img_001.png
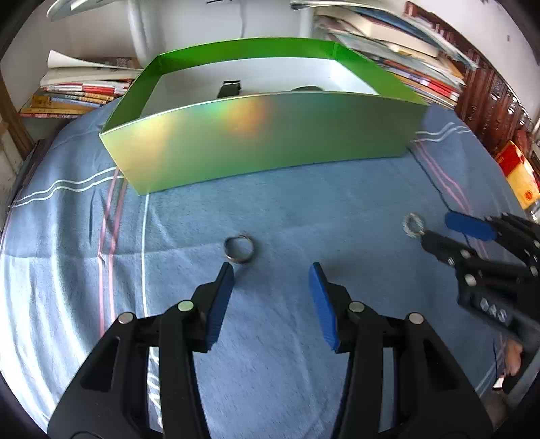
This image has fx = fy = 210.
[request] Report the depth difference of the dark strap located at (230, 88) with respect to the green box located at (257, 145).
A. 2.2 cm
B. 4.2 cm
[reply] B.
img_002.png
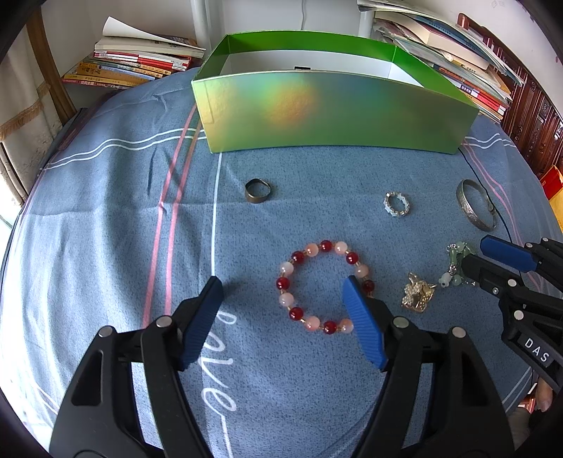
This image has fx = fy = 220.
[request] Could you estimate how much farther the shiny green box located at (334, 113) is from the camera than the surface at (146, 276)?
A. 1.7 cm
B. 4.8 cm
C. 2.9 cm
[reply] C.
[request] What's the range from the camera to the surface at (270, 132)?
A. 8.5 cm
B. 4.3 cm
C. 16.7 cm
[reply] C.
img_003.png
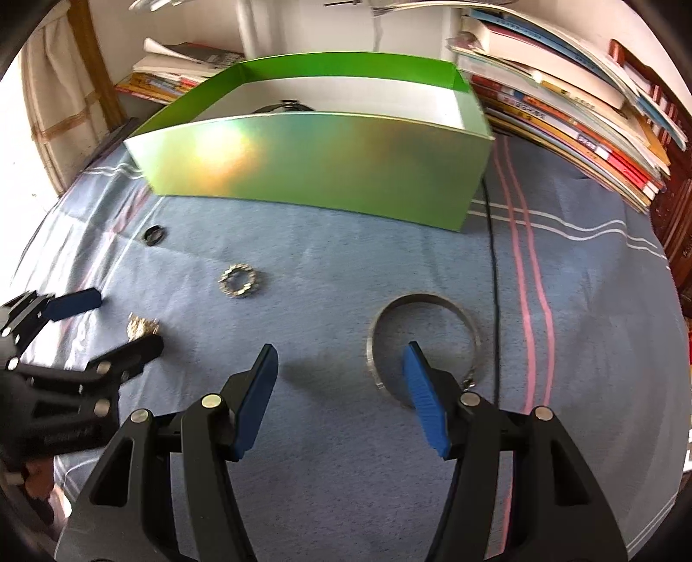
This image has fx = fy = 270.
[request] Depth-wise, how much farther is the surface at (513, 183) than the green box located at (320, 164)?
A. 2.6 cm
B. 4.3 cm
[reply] B.
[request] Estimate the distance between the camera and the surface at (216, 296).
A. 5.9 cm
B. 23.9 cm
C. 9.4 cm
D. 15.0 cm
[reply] D.
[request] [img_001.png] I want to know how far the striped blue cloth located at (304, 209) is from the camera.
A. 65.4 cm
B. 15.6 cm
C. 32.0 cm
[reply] B.
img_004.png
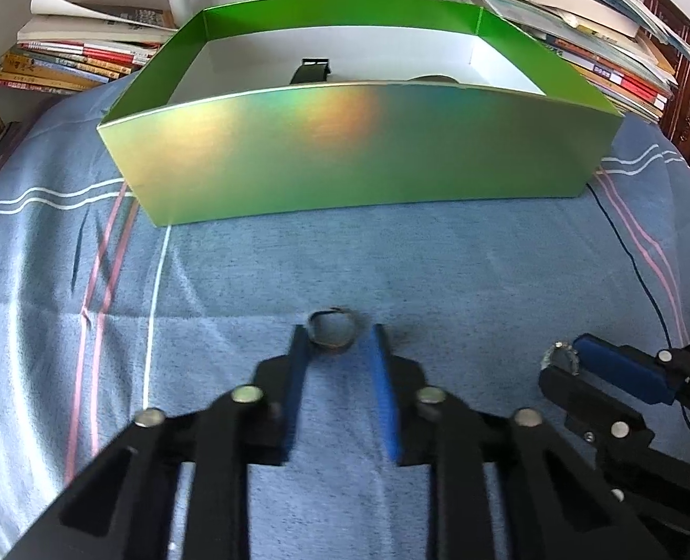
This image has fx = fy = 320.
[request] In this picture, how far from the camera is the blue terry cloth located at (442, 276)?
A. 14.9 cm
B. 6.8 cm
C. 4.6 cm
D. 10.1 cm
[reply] A.
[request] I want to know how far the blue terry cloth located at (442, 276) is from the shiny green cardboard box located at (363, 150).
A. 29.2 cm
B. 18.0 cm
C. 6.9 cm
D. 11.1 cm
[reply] C.
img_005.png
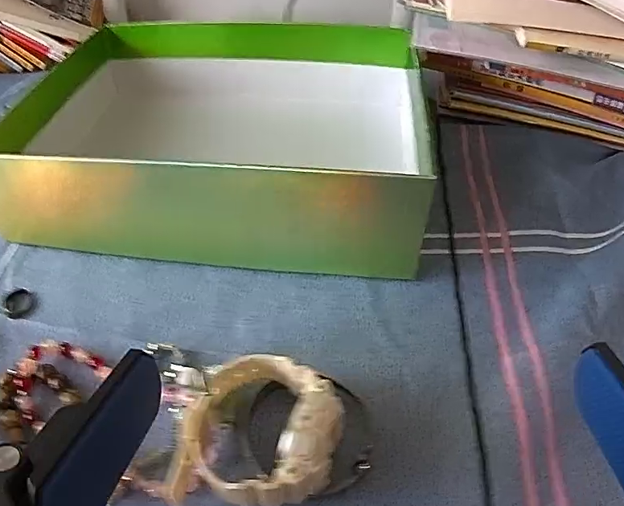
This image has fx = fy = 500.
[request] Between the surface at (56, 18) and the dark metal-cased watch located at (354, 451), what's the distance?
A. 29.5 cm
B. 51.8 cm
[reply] B.
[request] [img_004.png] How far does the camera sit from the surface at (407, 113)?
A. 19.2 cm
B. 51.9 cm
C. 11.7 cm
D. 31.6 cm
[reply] C.
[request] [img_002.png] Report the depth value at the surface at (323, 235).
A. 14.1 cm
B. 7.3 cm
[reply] A.
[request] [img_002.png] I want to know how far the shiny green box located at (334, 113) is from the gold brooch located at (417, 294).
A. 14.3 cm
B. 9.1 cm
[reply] A.
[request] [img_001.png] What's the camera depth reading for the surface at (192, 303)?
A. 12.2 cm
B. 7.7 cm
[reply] B.
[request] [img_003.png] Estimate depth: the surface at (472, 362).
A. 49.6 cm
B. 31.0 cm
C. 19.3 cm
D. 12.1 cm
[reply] D.
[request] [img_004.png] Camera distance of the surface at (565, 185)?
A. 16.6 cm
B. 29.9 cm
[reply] A.
